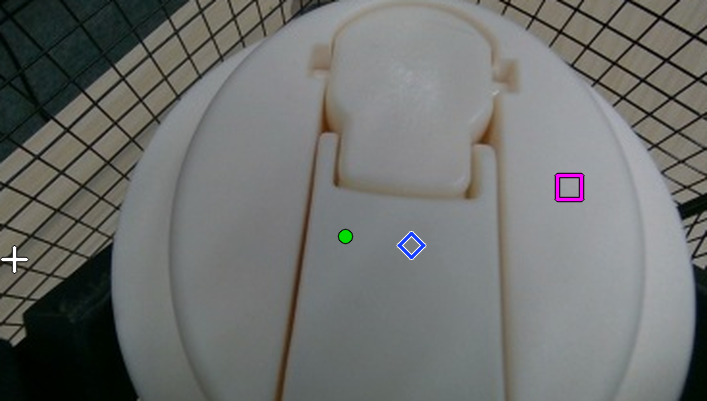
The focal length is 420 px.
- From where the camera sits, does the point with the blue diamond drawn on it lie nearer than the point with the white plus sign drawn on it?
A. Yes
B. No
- A
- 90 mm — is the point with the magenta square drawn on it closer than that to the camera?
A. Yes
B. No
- A
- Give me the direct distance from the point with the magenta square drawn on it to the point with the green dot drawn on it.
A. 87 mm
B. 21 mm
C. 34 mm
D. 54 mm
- C
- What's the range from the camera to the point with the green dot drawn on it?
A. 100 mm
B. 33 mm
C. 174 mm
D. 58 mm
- D
